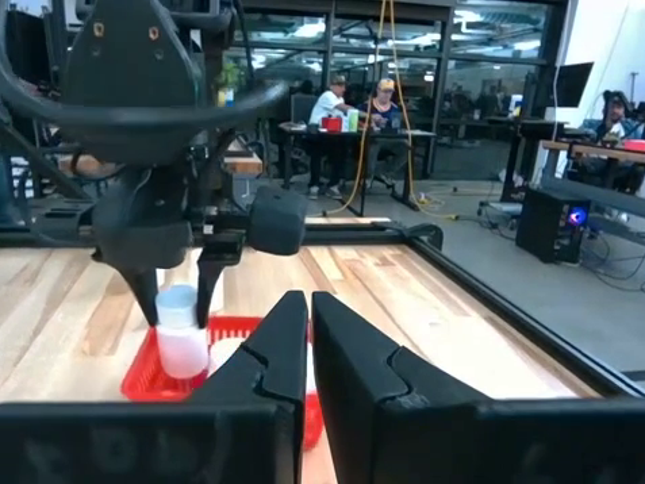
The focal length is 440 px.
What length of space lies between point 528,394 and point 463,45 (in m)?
4.722

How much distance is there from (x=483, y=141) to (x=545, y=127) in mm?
1102

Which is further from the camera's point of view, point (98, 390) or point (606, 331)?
point (606, 331)

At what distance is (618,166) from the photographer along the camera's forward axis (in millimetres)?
3293

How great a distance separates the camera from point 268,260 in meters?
0.690

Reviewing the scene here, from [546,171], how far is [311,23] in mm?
2478

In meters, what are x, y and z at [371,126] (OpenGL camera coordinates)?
(0.401, 0.978, -3.798)

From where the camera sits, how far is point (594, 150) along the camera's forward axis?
3.061 meters

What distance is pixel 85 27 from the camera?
0.179m

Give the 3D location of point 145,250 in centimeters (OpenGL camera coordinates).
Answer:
(-10.2, -0.5, -24.4)

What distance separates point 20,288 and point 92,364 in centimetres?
22.0

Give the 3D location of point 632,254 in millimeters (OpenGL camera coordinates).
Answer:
(2135, -89, -3284)

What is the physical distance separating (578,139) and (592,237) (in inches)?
29.37

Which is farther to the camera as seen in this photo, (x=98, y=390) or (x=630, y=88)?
(x=630, y=88)

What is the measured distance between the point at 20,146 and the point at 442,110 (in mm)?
4471

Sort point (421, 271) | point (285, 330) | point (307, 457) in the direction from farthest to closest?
point (421, 271)
point (307, 457)
point (285, 330)

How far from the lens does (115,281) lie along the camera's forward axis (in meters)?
0.568

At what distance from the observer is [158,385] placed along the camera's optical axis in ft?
1.111

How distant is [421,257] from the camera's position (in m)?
0.746

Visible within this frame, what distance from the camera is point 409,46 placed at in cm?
441.0

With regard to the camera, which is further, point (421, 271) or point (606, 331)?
point (606, 331)

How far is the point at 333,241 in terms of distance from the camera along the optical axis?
0.792 m

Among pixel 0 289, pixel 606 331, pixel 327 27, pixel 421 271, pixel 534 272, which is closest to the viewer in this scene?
pixel 0 289
